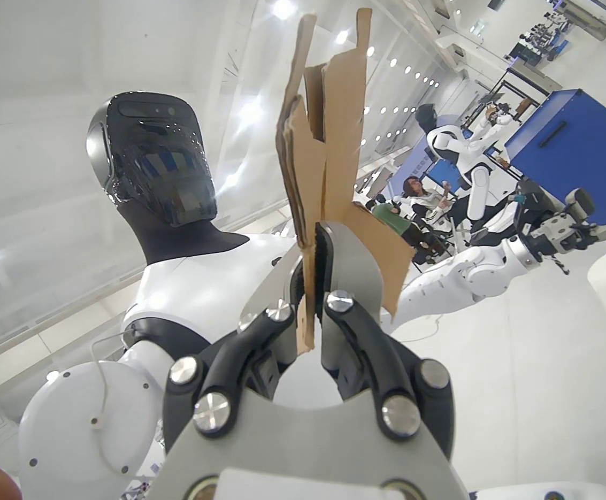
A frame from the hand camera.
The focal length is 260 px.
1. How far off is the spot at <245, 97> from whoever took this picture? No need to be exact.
4.6 m or so.
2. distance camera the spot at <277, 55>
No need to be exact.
4.4 m or so.
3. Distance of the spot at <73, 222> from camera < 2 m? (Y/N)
N
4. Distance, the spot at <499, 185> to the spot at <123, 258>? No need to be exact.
About 6.3 m, straight-line.
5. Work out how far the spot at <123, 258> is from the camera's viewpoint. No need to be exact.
Roughly 5.2 m from the viewpoint.
